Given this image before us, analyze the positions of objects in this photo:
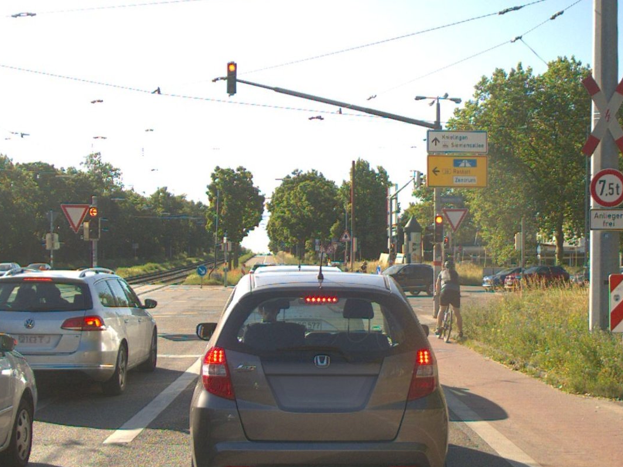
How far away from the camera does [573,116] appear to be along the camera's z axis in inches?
2976

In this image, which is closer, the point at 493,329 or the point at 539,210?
the point at 493,329

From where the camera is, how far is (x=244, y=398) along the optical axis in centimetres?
574

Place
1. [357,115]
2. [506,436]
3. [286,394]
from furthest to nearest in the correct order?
[357,115]
[506,436]
[286,394]

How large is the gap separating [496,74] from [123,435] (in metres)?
74.3

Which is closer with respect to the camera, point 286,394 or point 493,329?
point 286,394

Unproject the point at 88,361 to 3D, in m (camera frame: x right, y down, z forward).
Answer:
(-2.55, 1.40, 10.85)

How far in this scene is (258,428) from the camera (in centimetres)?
566

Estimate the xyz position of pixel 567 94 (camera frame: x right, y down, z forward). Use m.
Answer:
(21.27, -10.97, 78.63)

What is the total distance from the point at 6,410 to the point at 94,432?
2.32 m

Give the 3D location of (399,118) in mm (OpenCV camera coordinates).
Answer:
(2421, -2989, 25976)

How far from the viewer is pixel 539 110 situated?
250 feet

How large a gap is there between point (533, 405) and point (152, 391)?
4734 mm

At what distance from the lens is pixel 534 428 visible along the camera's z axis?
947cm

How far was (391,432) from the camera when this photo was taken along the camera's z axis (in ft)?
18.6

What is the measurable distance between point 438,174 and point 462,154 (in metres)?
0.98

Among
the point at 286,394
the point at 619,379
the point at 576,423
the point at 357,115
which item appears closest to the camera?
the point at 286,394

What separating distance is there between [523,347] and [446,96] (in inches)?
1915

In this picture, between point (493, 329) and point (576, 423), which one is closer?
point (576, 423)

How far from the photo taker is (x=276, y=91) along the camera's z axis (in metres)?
27.8

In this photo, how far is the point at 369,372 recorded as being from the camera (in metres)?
5.74

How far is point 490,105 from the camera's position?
250 ft

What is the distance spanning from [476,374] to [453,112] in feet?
221
